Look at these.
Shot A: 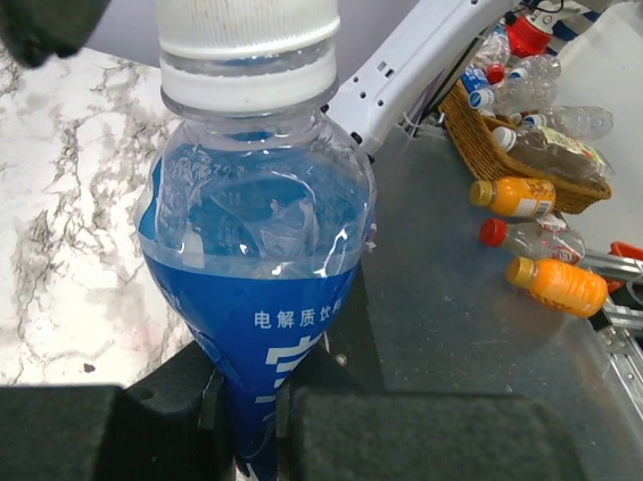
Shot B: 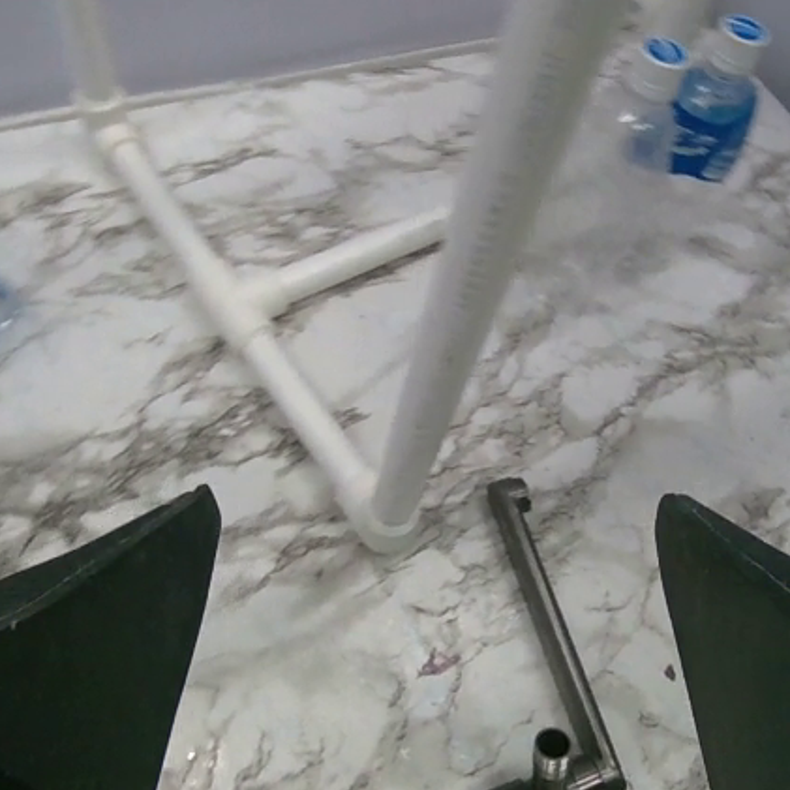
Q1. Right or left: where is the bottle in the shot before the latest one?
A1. Right

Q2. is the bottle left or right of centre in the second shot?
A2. Right

